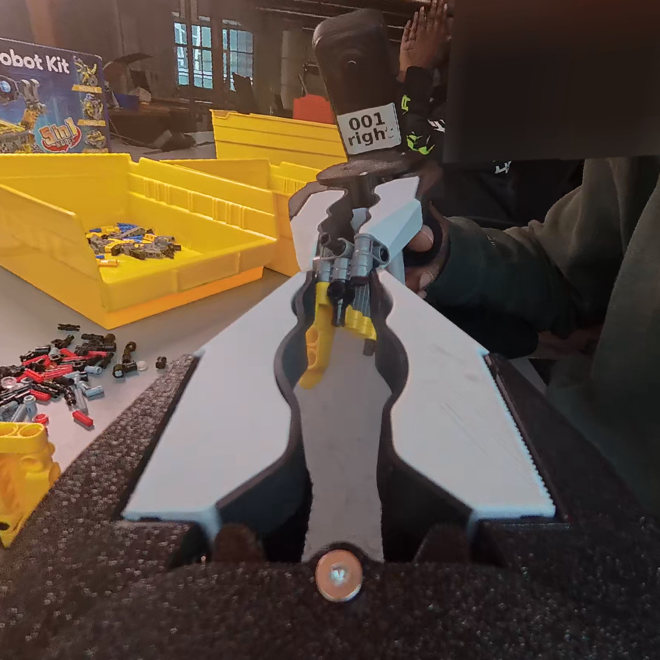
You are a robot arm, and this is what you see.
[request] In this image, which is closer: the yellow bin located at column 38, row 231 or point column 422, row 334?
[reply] Pretty sure it's point column 422, row 334.
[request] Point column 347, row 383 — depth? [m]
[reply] Around 0.325 m.
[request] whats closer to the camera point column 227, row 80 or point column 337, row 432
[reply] Point column 337, row 432 is closer.
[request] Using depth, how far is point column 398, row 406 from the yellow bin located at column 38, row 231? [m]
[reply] Around 0.382 m.
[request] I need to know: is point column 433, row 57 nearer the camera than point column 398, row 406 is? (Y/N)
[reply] N
